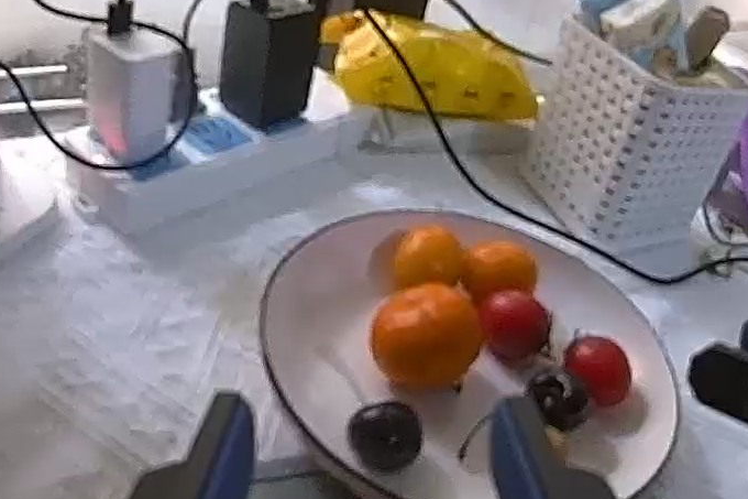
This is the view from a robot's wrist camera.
1. Toward which side of the image, left or right, must the small red fruit @ (594, 358) move to be horizontally centred?
left
2. The large orange @ (429, 327) is the target. Which way does the small red fruit @ (594, 358) have to move in the image to reach it, right or left?
left
3. Moving the small red fruit @ (594, 358) toward the white plate @ (319, 297): is that a move to the left or to the right in this view?
left
4. Is the large orange @ (429, 327) narrow enough to fit between the fingers when they open to 10 centimetres? (yes/no)
yes
